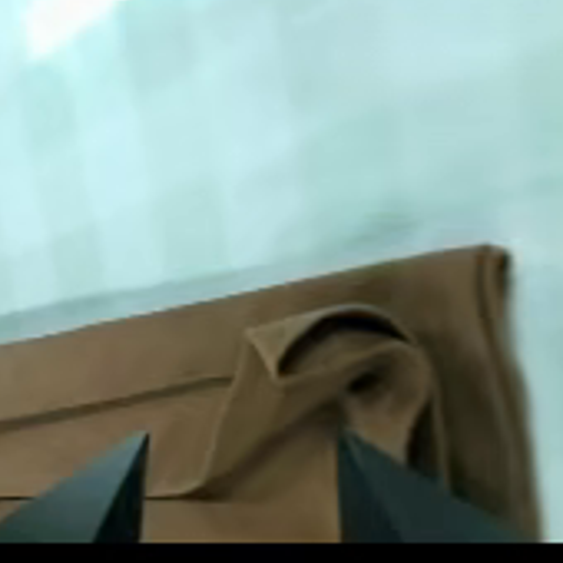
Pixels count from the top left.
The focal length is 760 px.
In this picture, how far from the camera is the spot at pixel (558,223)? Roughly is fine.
The spot at pixel (558,223) lies at roughly 22 cm from the camera.
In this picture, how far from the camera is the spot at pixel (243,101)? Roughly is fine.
The spot at pixel (243,101) lies at roughly 29 cm from the camera.
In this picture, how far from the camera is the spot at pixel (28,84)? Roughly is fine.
The spot at pixel (28,84) lies at roughly 37 cm from the camera.
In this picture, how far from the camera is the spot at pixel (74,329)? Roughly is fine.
The spot at pixel (74,329) lies at roughly 35 cm from the camera.
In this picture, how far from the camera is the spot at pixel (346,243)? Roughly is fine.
The spot at pixel (346,243) lies at roughly 27 cm from the camera.
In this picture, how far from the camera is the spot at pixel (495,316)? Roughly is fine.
The spot at pixel (495,316) lies at roughly 23 cm from the camera.
